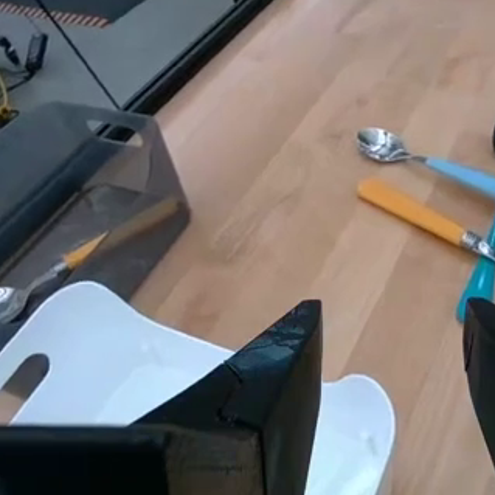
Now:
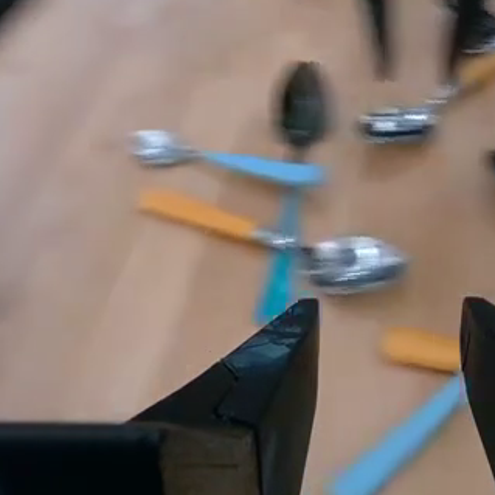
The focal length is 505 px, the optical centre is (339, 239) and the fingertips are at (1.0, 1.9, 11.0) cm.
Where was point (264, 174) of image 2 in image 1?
[475, 186]
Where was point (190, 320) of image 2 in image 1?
[390, 303]
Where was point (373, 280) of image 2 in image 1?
out of view
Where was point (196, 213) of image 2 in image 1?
[404, 209]
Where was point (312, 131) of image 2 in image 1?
out of view
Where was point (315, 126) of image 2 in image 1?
out of view
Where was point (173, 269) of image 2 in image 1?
[378, 255]
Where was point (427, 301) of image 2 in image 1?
out of view
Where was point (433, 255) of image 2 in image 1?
out of view
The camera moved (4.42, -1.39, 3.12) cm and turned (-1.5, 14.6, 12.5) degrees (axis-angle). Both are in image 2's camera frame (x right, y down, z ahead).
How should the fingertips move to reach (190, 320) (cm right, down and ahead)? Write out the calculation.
In image 1: (390, 303)
Lens distortion: small
With the camera's turn undone = (390, 303) rotated by (1.5, -14.6, -12.5) degrees = (273, 291)
Disparity in x = 273 - 190 = 83 px
Pixels from centre = 273 - 339 = -66 px
Depth = (focal length · move right - pixels from centre · move ahead) / disparity = (505 · 4.42 - (-66) · 3.12) / 83 = (2232.1 - (-205.92)) / 83 = 2438.02 / 83 = 29.4 cm
Right of the camera = (x - centre x) · depth / focal length = (190 - 339) · 29.4 / 505 = -8.7 cm
Down from the camera = (y - centre y) · depth / focal length = (320 - 239) · 29.4 / 505 = 4.7 cm
Offset = (right, down, depth) - fingertips = (-8.7, 4.7, 29.4) - (1.0, 1.9, 11.0) = (-9.7, 2.8, 18.4) cm
Between the fingers? no
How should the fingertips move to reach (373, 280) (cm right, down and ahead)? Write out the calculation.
In image 1: out of view, so can't triangulate
Depth ≈ 26.8 cm
Right of the camera = (x - centre x) · depth / focal length = (373 - 339) · 26.8 / 505 = 1.8 cm
Down from the camera = (y - centre y) · depth / focal length = (280 - 239) · 26.8 / 505 = 2.2 cm
Offset = (right, down, depth) - fingertips = (1.8, 2.2, 26.8) - (1.0, 1.9, 11.0) = (0.8, 0.3, 15.8) cm
Between the fingers? no
